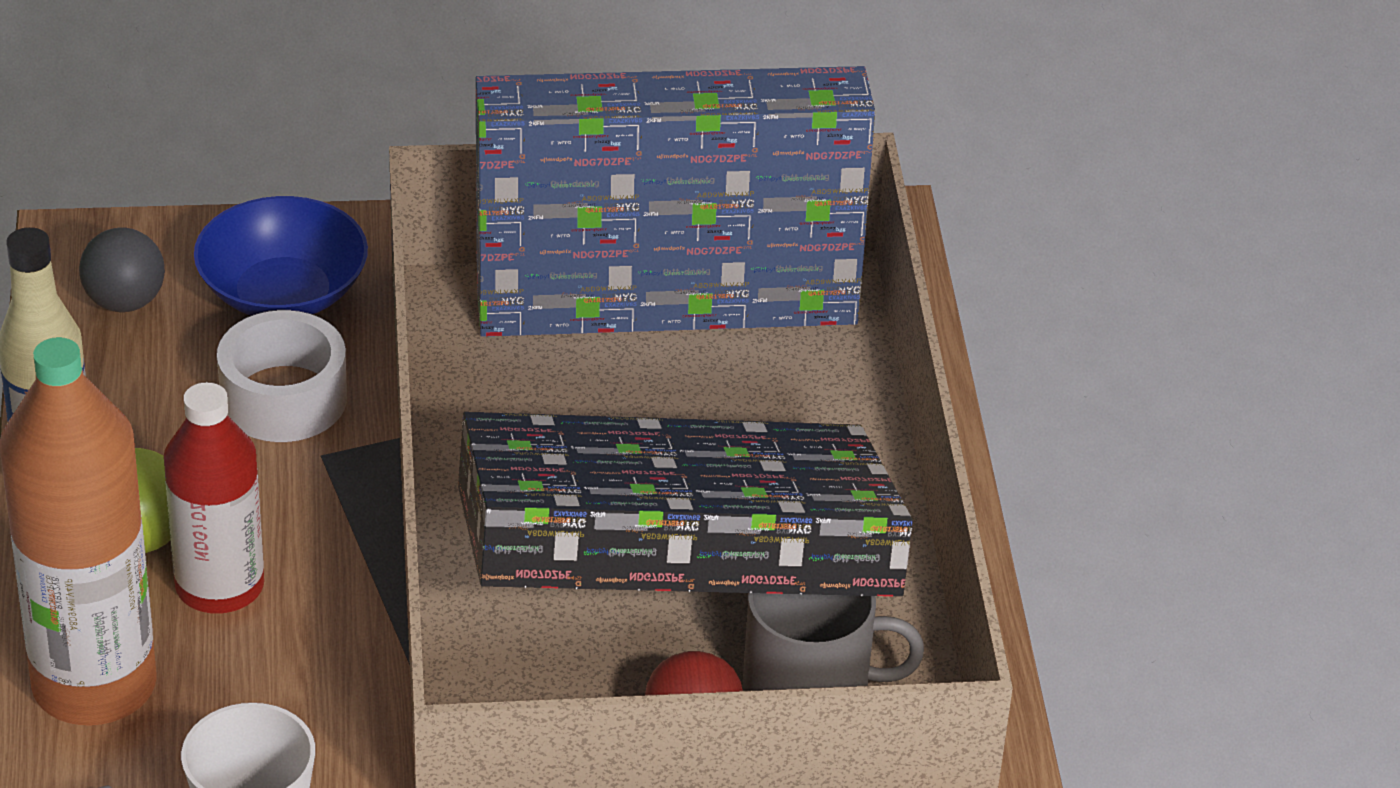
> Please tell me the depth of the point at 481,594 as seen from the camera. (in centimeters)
256 centimeters.
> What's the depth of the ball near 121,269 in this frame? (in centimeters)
273 centimeters.
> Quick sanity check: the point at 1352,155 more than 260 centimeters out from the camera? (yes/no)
Yes.
